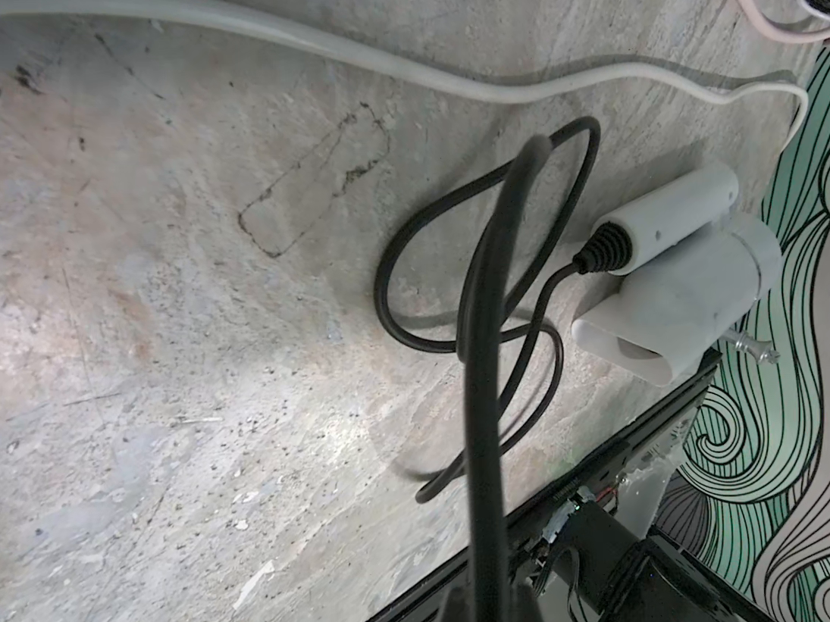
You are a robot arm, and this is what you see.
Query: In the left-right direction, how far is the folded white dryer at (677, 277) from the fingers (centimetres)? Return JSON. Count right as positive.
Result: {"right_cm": 11}
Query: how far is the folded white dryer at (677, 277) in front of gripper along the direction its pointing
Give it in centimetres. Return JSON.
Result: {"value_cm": 22}
